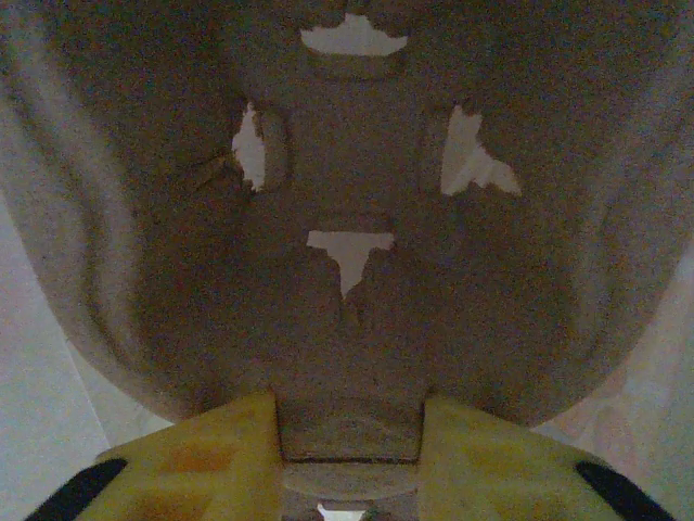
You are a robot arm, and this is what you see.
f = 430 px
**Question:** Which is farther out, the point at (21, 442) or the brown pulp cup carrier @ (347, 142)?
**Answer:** The point at (21, 442).

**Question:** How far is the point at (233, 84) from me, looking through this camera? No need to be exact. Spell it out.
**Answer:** Nine centimetres.

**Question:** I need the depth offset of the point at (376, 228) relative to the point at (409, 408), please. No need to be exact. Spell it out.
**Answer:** Three centimetres.

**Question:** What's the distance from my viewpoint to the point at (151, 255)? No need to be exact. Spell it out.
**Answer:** Eight centimetres.

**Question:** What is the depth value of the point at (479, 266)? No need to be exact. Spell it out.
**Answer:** Ten centimetres.

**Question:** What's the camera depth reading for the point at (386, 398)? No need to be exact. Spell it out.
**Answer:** Eight centimetres.

